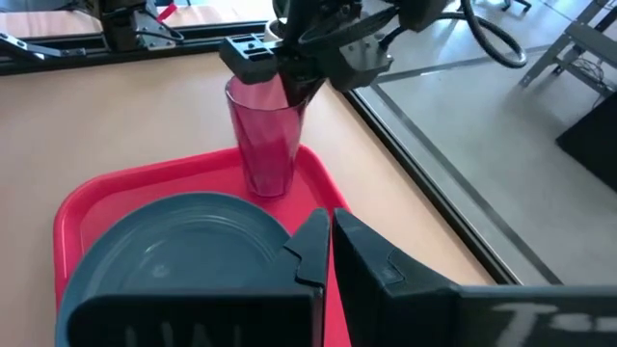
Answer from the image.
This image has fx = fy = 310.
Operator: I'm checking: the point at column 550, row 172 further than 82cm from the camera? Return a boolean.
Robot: true
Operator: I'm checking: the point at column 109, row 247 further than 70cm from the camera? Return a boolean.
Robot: false
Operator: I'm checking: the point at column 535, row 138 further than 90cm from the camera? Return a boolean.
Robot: true
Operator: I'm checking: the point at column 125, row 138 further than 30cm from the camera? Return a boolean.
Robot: true
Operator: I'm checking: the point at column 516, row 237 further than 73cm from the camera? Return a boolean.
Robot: true
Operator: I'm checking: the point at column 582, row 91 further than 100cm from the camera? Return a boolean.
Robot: true
